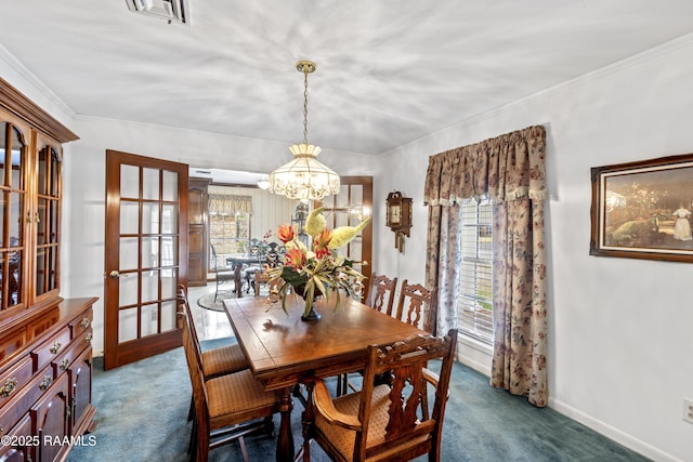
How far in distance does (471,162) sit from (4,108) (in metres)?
3.31

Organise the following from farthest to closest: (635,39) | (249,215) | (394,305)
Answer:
1. (249,215)
2. (394,305)
3. (635,39)

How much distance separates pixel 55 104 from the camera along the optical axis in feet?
9.22

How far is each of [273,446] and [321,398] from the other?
94 centimetres

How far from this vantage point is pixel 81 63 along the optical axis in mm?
2191

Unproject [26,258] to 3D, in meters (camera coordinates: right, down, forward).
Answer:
(-1.84, 0.16, 1.84)

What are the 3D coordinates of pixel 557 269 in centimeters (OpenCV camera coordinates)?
(165, 31, 251)

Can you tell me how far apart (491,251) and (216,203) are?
6.98 metres

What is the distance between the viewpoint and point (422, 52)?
6.58 feet

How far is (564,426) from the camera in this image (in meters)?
2.29

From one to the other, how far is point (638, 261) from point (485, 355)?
5.13ft

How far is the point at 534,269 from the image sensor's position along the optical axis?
2561 millimetres

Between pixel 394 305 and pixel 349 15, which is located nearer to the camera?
pixel 349 15

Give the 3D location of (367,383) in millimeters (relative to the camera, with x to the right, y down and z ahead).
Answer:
(81, 584, 1222)

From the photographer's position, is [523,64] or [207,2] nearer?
[207,2]

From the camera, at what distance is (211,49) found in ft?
6.50

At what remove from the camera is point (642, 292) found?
2.04 meters

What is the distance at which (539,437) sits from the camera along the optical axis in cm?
218

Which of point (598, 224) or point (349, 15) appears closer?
point (349, 15)

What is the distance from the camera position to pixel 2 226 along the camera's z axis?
5.54 feet

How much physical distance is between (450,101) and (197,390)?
9.19 ft

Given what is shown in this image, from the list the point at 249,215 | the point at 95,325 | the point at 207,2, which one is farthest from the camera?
the point at 249,215

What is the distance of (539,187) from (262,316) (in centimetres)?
236
